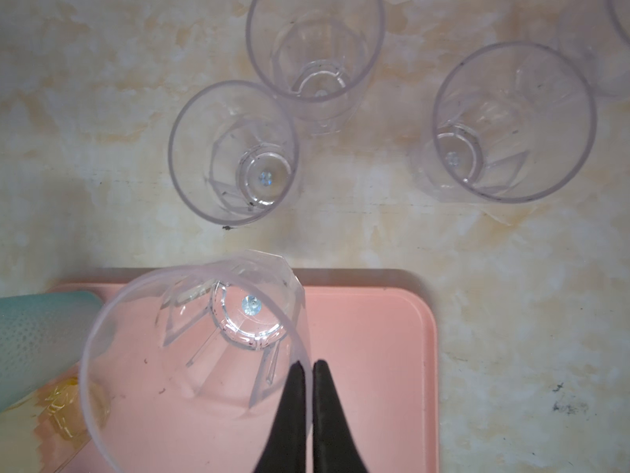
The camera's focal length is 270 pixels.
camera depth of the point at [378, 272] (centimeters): 24
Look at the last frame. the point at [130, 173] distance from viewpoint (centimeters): 26
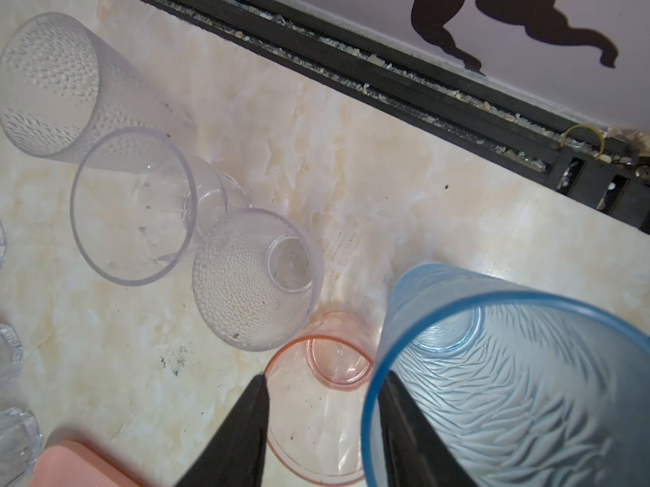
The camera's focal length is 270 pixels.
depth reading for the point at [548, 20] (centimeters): 16
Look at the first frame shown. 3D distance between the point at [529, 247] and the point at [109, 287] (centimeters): 39
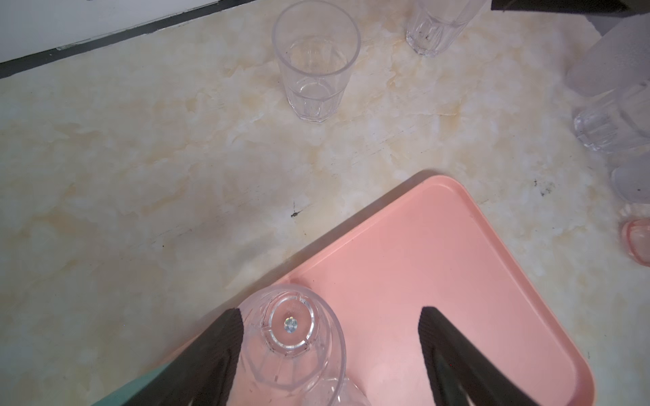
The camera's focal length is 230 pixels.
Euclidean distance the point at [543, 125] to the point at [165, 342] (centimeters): 53
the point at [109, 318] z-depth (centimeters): 22
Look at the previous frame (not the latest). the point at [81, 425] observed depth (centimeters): 27
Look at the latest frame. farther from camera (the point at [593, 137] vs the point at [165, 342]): point at [593, 137]
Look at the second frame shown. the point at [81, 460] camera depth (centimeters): 27
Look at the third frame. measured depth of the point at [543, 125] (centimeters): 32
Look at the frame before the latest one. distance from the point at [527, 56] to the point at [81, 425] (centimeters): 49
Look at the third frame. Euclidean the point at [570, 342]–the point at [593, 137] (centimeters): 26
